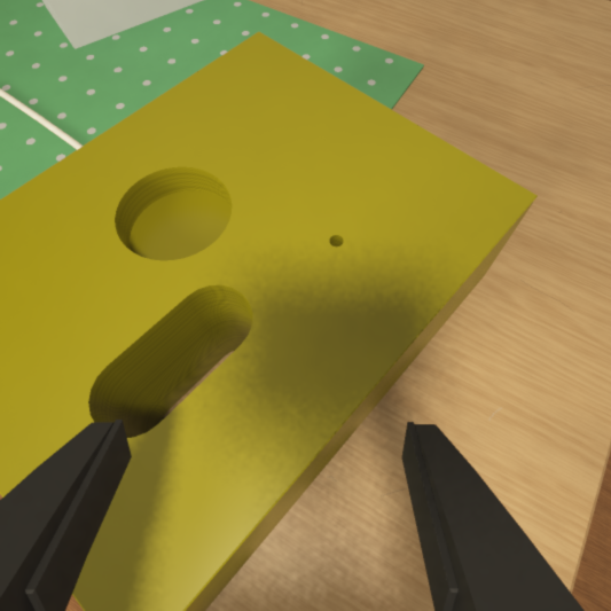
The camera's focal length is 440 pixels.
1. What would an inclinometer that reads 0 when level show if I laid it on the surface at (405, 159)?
Roughly 0°.
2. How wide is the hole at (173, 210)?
Roughly 5 cm.
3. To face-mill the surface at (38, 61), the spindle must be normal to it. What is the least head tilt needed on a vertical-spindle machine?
Roughly 0°.
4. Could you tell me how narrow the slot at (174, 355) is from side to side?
Roughly 3 cm.
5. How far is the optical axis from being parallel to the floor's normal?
Roughly 25°.
